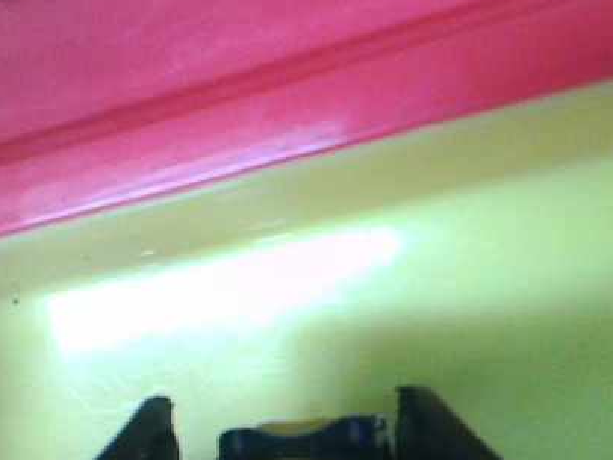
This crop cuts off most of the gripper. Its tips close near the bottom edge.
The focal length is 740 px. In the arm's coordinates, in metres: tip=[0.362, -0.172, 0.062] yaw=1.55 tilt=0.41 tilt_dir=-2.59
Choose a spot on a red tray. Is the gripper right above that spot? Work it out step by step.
Red tray: pixel (241, 38)
Spot straight below the gripper: (299, 453)
Offset right in the picture ~ -0.022 m
Offset up in the picture ~ 0.078 m
Picture right, in the arm's axes = (cos(yaw), sin(yaw)) = (cos(1.55), sin(1.55)) = (0.021, 1.000)
Picture up, in the arm's axes = (-sin(yaw), cos(yaw)) = (-1.000, 0.021)
Move = offset right * picture right + offset up * picture up = -0.022 * (0.021, 1.000) + 0.078 * (-1.000, 0.021) = (-0.078, -0.020) m
Goal = tip + move = (0.362, -0.172) + (-0.078, -0.020) = (0.284, -0.192) m
Distance to move = sqrt((-0.078)**2 + (-0.020)**2) = 0.081 m
Lined up (within 0.02 m)? 0.081 >= 0.02, so no
